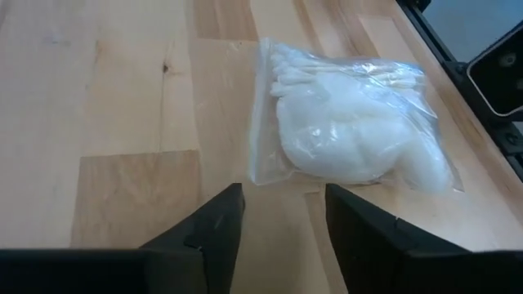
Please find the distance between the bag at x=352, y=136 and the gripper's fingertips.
0.036 m
